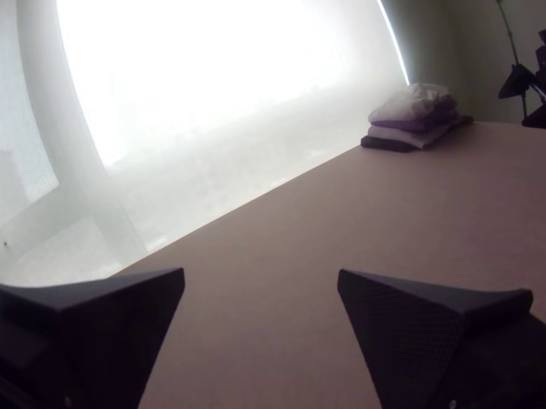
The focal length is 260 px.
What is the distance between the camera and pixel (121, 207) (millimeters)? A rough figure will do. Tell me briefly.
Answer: Pixel (121, 207) sits about 580mm away.
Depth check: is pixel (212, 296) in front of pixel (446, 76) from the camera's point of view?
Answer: Yes
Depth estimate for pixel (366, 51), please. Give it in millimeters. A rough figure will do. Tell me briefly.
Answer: Pixel (366, 51) sits about 887mm away.
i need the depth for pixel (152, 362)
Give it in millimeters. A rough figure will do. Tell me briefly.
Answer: The camera is 72mm from pixel (152, 362).
